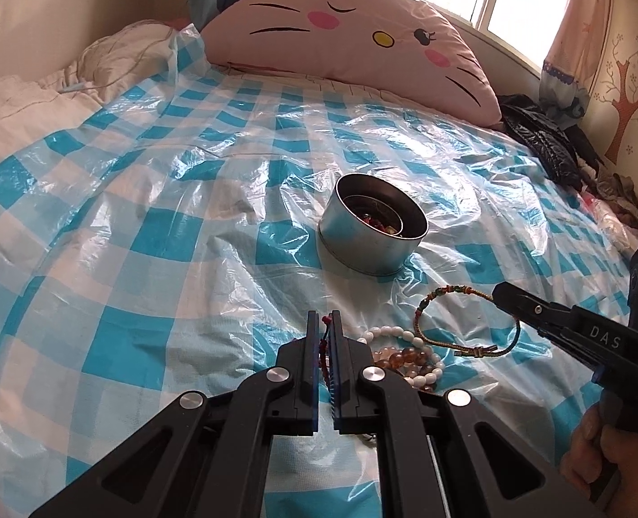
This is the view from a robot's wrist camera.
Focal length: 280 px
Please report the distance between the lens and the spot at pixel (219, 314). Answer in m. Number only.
0.175

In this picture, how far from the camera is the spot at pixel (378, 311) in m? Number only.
0.218

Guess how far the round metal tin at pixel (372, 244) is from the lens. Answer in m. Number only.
0.230

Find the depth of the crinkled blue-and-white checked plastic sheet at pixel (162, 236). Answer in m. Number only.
0.215

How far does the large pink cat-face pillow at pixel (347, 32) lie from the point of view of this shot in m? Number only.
0.638

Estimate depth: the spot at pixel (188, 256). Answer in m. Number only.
0.211

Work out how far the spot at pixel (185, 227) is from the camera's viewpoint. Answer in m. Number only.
0.230

